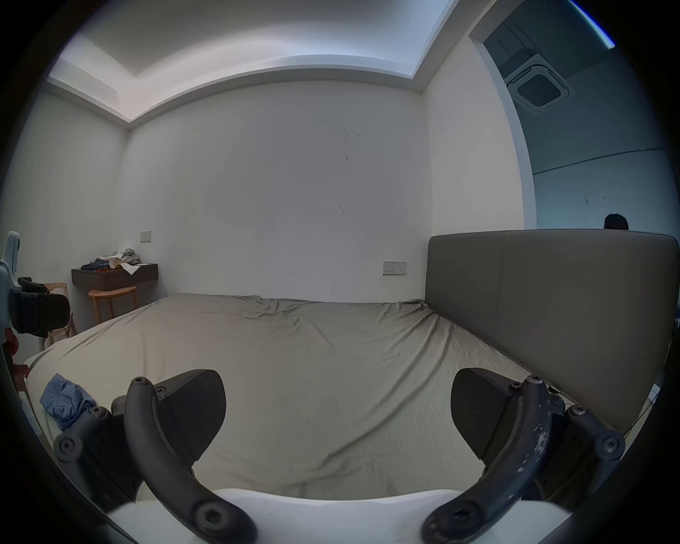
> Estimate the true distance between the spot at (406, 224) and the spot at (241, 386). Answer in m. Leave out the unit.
1.36
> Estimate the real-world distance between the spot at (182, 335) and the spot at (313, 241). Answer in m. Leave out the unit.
0.99
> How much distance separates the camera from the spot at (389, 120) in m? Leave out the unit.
1.27
